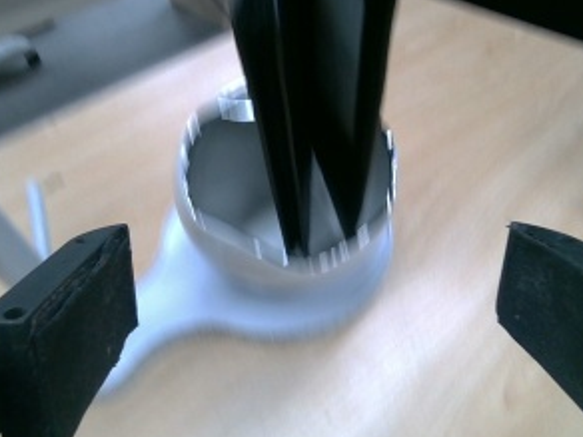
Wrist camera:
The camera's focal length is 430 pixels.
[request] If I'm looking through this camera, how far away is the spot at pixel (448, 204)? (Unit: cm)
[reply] Looks like 34.5 cm.
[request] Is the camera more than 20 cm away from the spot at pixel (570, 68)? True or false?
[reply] True.
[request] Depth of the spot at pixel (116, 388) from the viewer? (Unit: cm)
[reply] It's 25.6 cm away.
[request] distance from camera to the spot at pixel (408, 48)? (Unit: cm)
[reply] It's roughly 49.5 cm from the lens.
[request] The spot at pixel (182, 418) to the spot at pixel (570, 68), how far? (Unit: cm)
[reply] Approximately 48.7 cm.
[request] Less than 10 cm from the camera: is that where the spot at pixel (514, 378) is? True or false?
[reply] False.
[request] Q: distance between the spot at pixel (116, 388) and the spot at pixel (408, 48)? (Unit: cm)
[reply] Around 44.7 cm.
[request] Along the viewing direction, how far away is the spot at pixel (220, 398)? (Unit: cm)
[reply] Looks like 25.5 cm.
